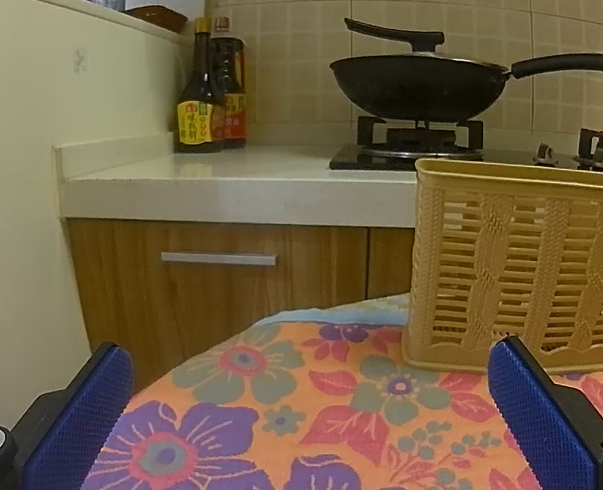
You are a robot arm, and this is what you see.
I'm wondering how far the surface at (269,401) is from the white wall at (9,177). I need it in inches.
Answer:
15.4 inches.
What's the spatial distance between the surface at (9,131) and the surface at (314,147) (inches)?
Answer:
25.1 inches.
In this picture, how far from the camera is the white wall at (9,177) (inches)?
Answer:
16.9 inches.
